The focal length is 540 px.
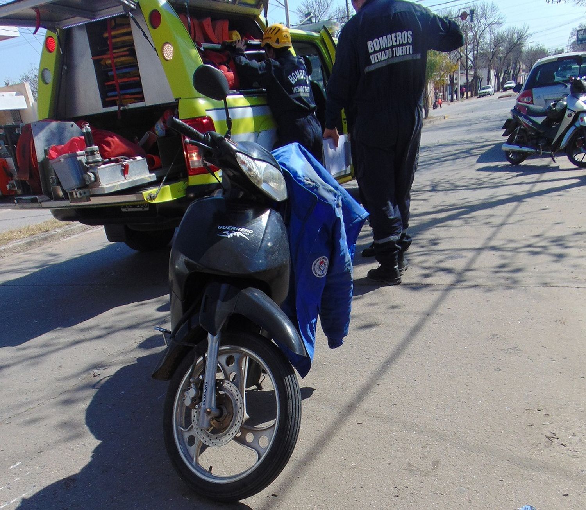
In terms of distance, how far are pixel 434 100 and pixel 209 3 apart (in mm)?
61274

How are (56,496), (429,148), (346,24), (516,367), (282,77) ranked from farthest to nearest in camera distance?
(429,148), (282,77), (346,24), (516,367), (56,496)

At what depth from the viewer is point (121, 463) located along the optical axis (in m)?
2.57

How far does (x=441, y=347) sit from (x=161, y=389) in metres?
1.74

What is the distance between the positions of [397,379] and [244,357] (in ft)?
3.70

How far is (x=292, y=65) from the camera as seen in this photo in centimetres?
539

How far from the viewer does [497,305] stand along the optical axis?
390 cm

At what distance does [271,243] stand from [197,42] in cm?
416

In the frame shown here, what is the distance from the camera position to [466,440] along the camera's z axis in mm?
2492

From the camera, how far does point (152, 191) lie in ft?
14.3

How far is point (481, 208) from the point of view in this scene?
22.1ft

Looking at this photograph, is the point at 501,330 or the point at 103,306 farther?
the point at 103,306

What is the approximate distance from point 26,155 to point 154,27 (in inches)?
60.4

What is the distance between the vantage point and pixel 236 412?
225 centimetres

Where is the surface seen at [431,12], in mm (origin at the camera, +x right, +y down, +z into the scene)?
(1123, -1969, 4391)

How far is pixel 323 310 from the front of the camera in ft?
9.62

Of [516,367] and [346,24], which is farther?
[346,24]

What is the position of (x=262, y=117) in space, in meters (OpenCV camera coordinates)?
(-0.30, -1.35, 5.34)

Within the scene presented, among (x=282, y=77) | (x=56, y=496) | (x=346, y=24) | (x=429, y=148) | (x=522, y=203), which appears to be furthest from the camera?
(x=429, y=148)

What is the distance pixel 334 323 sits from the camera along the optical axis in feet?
9.66

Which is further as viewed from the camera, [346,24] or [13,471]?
[346,24]

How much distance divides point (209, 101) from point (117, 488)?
124 inches

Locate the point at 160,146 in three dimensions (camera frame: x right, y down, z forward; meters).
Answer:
(-1.23, -1.00, 5.01)
